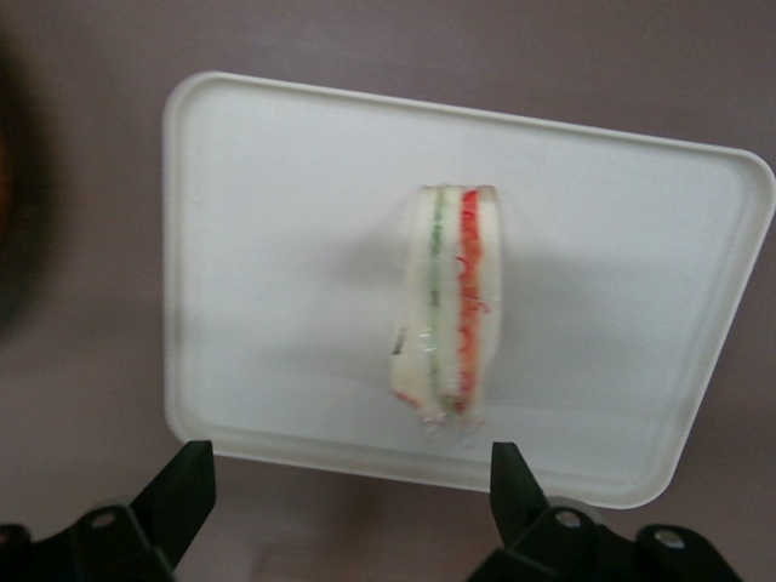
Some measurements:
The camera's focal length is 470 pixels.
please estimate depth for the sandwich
around 10.0 in
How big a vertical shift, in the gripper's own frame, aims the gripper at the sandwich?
1.1 in up
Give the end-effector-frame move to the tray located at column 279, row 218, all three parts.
2.4 in left, then 3.1 in up, then 6.4 in forward
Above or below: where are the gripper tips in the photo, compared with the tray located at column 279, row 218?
below
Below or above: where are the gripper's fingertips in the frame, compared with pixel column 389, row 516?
above
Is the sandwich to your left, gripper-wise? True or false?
false
